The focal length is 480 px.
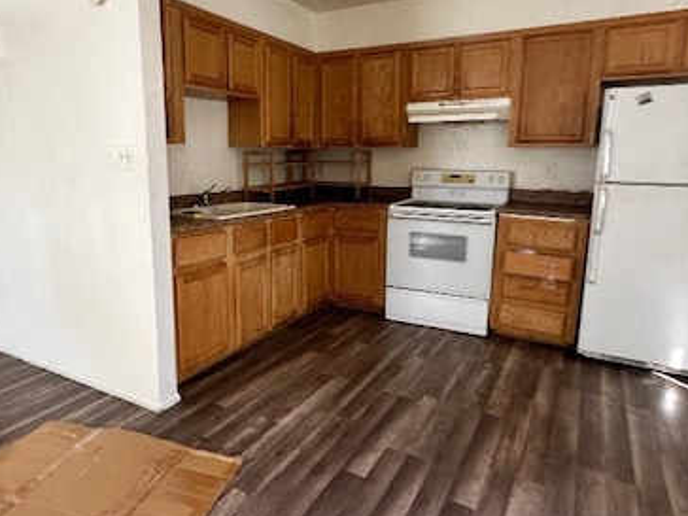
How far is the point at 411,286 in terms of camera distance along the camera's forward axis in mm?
3947

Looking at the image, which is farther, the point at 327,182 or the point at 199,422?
the point at 327,182

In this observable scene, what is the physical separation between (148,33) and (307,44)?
2.51 metres

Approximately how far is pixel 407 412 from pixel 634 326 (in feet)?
5.47

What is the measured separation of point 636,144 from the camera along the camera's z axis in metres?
3.07

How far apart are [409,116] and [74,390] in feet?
10.3

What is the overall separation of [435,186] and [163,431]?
288 cm

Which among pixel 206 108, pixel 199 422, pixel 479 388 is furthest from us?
pixel 206 108

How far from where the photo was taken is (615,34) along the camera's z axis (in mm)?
3343

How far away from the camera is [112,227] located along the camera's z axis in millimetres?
2464

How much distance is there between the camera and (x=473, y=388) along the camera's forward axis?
2961 millimetres

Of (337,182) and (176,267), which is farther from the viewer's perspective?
(337,182)

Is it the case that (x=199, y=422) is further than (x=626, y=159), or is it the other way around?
(x=626, y=159)

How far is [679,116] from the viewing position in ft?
9.68

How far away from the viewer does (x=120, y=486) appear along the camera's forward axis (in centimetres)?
197

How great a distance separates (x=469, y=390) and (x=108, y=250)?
2223mm

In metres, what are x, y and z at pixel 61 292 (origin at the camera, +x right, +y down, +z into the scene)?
(-1.74, 0.20, 2.77)

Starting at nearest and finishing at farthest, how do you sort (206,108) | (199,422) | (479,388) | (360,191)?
(199,422) → (479,388) → (206,108) → (360,191)

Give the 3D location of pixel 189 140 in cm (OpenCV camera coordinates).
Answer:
(-116, -88, 340)

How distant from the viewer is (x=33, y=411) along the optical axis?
98.5 inches

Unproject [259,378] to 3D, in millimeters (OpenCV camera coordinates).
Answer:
(-544, 740, 2955)

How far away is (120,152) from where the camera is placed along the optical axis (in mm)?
2331

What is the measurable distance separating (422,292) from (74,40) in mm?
2923
